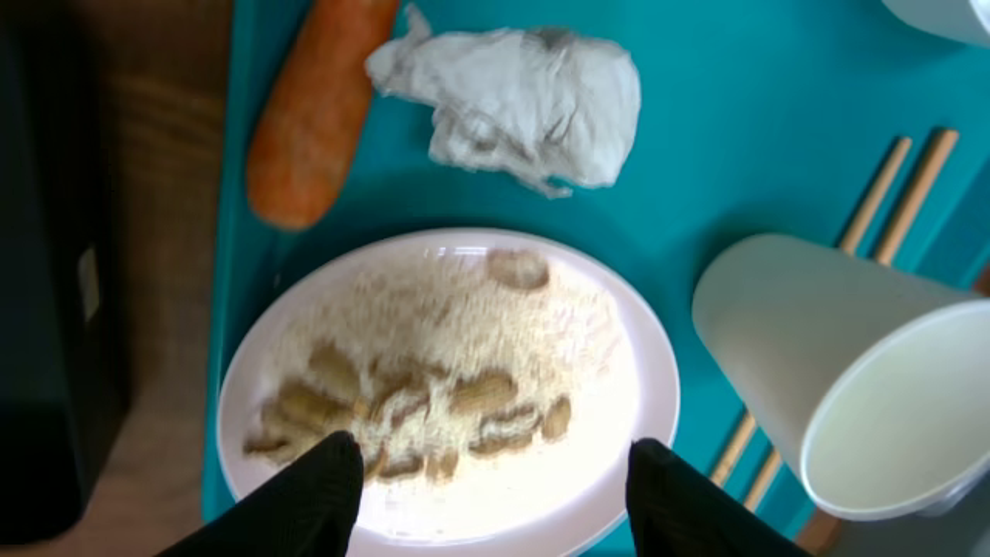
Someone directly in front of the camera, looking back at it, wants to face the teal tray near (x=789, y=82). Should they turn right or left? left
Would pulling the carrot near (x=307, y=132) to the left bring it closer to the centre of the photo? no
